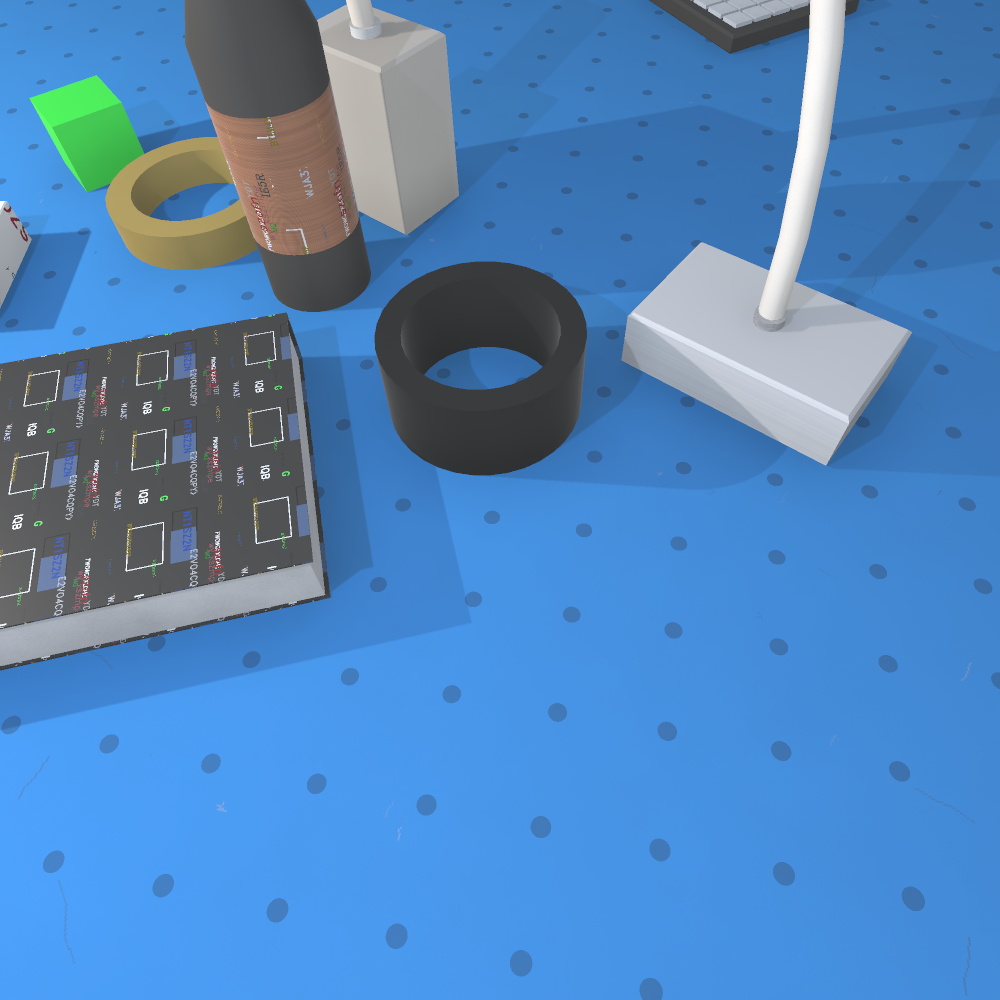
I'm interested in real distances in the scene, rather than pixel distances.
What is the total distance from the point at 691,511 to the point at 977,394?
171mm

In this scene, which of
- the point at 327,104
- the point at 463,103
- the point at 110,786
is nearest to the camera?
the point at 110,786

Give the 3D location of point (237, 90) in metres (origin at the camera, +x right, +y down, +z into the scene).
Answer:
(-0.116, -0.182, 0.331)

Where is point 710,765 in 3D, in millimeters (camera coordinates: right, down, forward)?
(81, 102, 286)

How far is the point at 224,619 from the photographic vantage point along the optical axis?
326 mm

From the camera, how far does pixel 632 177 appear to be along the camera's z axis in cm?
50.1

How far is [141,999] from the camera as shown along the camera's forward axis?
0.819ft

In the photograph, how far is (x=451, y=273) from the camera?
1.243ft

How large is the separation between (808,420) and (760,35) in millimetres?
412

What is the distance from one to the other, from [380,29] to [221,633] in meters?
0.33

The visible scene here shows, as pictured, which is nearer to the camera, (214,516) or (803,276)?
(214,516)

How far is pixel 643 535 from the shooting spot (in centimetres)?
34.5

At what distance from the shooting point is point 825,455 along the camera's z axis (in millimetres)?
357

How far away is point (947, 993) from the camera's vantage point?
0.24 metres

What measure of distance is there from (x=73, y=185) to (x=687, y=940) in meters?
0.58

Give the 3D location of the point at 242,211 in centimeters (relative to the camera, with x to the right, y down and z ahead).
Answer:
(-15.6, -17.5, 45.4)

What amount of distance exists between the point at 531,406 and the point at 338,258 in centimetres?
16.1

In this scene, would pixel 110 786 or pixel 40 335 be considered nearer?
pixel 110 786

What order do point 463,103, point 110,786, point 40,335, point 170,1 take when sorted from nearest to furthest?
point 110,786, point 40,335, point 463,103, point 170,1

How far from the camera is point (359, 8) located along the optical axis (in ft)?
1.30

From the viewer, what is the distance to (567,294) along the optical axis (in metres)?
0.37

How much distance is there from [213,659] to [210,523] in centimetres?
5.8

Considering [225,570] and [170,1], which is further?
[170,1]
